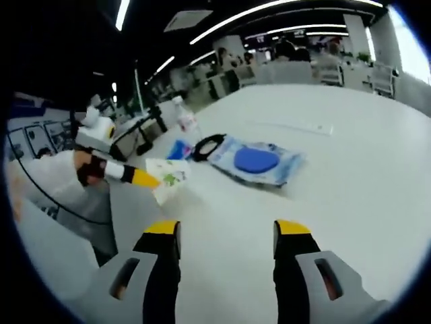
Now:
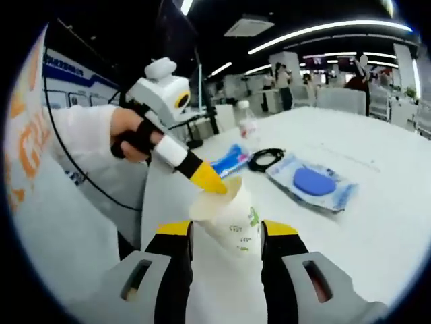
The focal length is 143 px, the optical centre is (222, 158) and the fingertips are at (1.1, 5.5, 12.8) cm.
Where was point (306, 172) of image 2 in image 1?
[246, 152]
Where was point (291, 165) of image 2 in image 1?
[231, 148]
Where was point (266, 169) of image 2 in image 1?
[207, 156]
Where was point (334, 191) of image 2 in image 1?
[277, 165]
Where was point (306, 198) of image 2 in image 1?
[248, 177]
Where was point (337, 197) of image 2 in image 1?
[280, 170]
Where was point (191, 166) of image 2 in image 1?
[130, 175]
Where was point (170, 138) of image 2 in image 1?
[110, 162]
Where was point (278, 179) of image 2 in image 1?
[219, 165]
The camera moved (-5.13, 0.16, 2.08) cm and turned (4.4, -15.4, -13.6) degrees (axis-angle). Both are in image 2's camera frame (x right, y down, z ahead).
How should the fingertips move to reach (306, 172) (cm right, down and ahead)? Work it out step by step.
Same point in image 1: (246, 152)
Lens distortion: too large to triangulate
Depth by eye ≈ 29.1 cm
Right of the camera ≈ 19.4 cm
Down from the camera ≈ 3.3 cm
From the fingertips = (right, down, depth) - fingertips = (19.4, 3.3, 29.1) - (1.1, 5.5, 12.8) = (18.3, -2.2, 16.3) cm
If I closed now, would that point be between the fingertips? no
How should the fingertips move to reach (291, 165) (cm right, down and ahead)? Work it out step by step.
Same point in image 1: (231, 148)
Lens distortion: too large to triangulate
Depth by eye ≈ 33.0 cm
Right of the camera ≈ 17.5 cm
Down from the camera ≈ 1.8 cm
From the fingertips = (right, down, depth) - fingertips = (17.5, 1.8, 33.0) - (1.1, 5.5, 12.8) = (16.4, -3.7, 20.2) cm
If I closed now, would that point be between the fingertips? no
